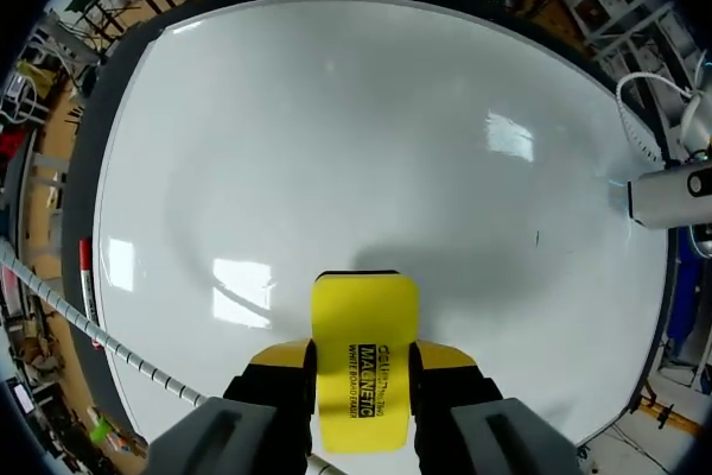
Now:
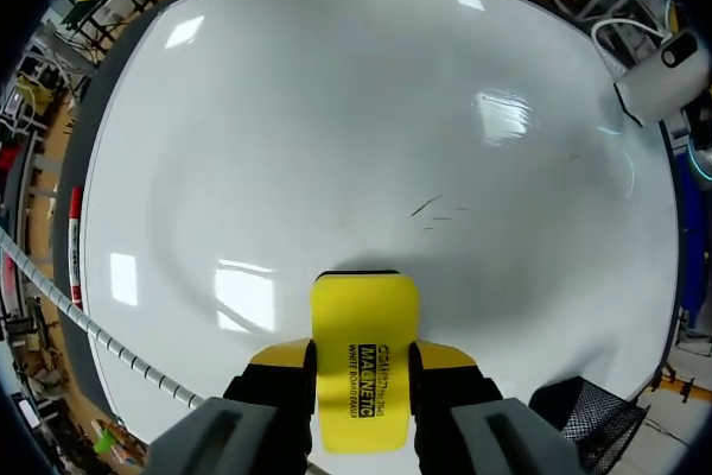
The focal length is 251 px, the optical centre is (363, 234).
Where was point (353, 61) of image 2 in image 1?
[362, 167]
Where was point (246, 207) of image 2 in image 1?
[263, 317]
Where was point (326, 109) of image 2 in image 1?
[334, 231]
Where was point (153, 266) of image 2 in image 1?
[180, 344]
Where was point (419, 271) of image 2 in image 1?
hidden
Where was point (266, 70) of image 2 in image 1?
[270, 168]
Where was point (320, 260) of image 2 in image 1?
hidden
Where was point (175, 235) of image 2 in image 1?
[198, 326]
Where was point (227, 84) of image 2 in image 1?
[229, 178]
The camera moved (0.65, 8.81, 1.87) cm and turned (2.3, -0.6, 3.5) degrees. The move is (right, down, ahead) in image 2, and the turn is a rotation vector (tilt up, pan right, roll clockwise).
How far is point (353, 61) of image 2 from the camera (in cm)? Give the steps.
In image 1: (362, 167)
Lens distortion: too large to triangulate
Depth ≈ 15.3 cm
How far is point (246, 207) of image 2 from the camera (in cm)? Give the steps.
In image 1: (263, 317)
Lens distortion: too large to triangulate
Depth ≈ 14.4 cm
